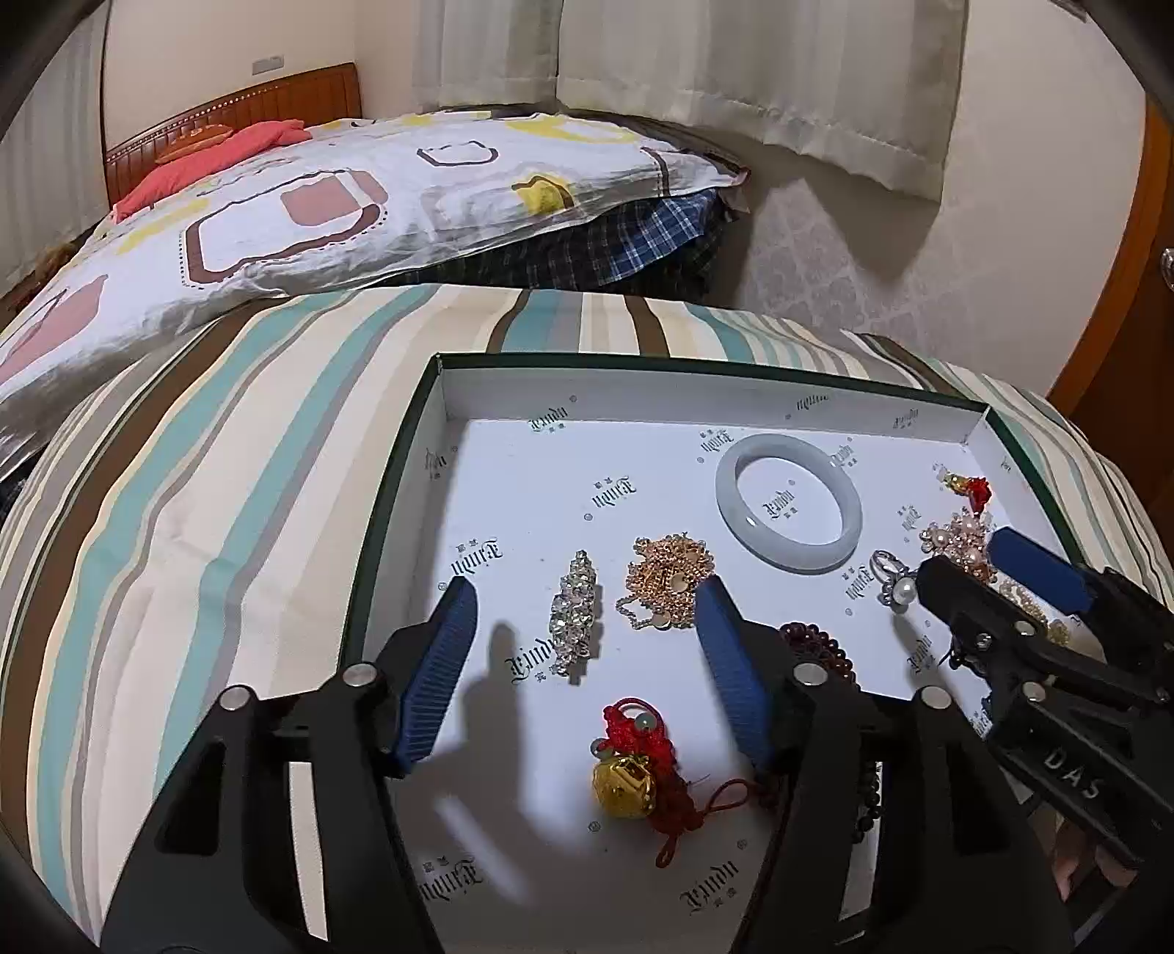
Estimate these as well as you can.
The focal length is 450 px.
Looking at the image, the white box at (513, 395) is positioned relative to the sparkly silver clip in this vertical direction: up.
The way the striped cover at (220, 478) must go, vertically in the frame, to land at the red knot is down.
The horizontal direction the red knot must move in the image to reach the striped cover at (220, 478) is left.
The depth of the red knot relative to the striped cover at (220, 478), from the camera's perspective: closer.
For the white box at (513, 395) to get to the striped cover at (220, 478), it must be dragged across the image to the left.
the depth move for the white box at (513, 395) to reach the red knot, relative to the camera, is closer
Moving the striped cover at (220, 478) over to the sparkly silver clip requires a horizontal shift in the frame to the right.
